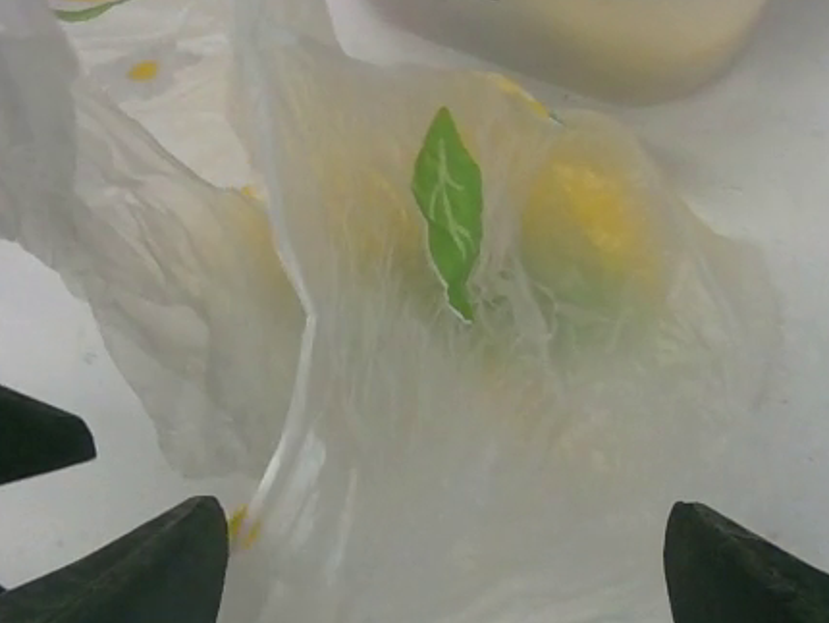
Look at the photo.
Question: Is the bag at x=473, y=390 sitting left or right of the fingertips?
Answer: right

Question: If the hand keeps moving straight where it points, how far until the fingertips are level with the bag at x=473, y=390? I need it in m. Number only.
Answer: 0.182

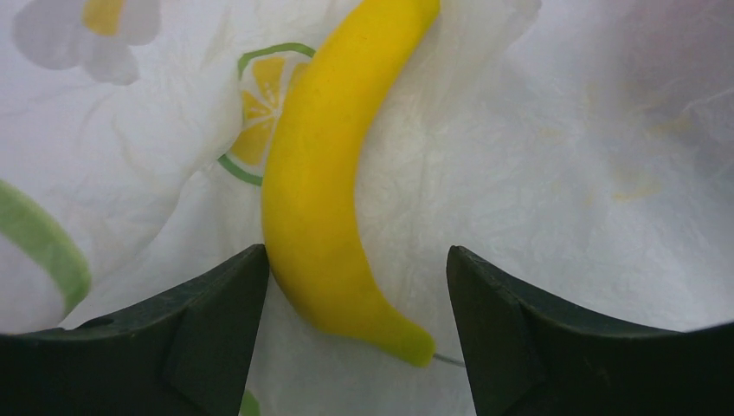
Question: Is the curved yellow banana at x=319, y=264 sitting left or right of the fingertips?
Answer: left

